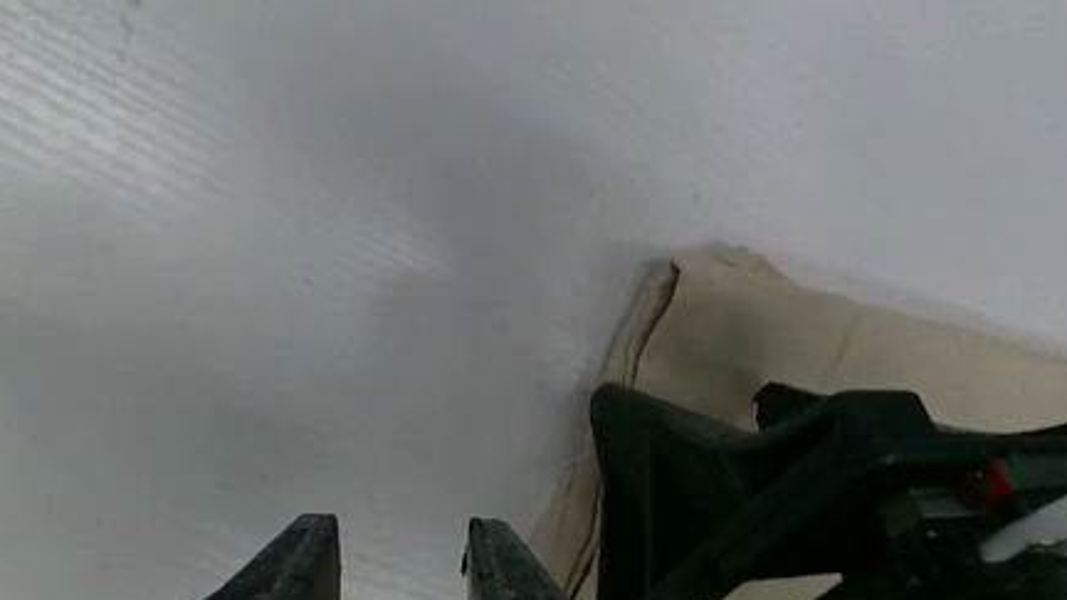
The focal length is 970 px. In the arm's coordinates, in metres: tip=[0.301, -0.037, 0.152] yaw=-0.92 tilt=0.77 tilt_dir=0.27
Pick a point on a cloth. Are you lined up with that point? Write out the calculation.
Cloth: at (719, 327)
Spot straight below the gripper: (251, 399)
Gap right in the image ≈ 0.160 m
Gap up in the image ≈ 0.015 m
Image right, in the arm's axes = (cos(yaw), sin(yaw)) = (cos(-0.92), sin(-0.92)) = (0.606, -0.796)
Image up, in the arm's axes = (-sin(yaw), cos(yaw)) = (0.796, 0.606)
Move = gap right × image right + gap up × image up = 0.160 × (0.606, -0.796) + 0.015 × (0.796, 0.606) = (0.109, -0.118) m
Goal = tip + move = (0.301, -0.037) + (0.109, -0.118) = (0.410, -0.155) m
Distance to move = √(0.109² + (-0.118)²) = 0.161 m
Lined up (within 0.02 m)? 0.161 ≥ 0.02, so no
